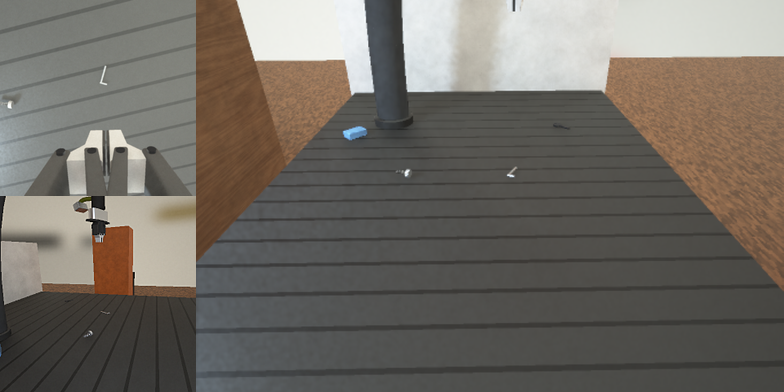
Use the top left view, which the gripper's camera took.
Give the 3D distance separating pixel (128, 62) and the hex key located at (103, 76). [inches] Roughly is fine. Answer in JSON. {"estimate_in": 2}
Depth estimate for the hex key located at (103, 76), please. [inches] Roughly is fine. Answer in JSON. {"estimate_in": 15}
I'd like to know the distance between the bolt located at (9, 104) and pixel (13, 92). [inches] Roughly is fine. Answer in JSON. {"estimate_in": 1}
Can you tell how far pixel (63, 58) is from the camera? [inches] Roughly is fine. Answer in JSON. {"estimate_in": 15}
The bolt located at (9, 104) — depth? [inches] Roughly is fine. Answer in JSON. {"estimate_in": 15}
